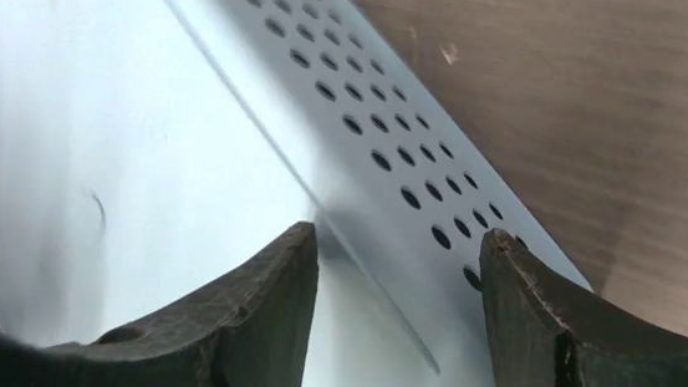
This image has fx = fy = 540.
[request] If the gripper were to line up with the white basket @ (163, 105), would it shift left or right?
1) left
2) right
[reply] 1)
